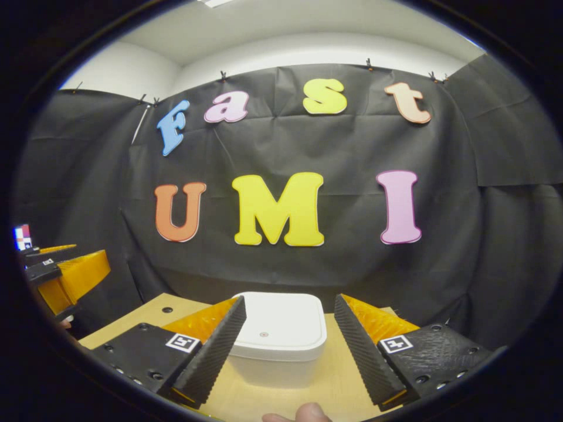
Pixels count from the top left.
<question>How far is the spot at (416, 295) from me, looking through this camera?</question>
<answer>around 22.8 in</answer>
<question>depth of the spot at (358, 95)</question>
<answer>around 26.1 in</answer>
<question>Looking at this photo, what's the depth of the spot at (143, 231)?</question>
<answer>around 31.0 in</answer>
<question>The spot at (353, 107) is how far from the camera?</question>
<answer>around 26.3 in</answer>
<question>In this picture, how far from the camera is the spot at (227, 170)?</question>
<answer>around 29.2 in</answer>
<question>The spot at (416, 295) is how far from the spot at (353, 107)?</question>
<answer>around 36.9 in</answer>
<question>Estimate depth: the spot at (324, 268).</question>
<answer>around 25.4 in</answer>
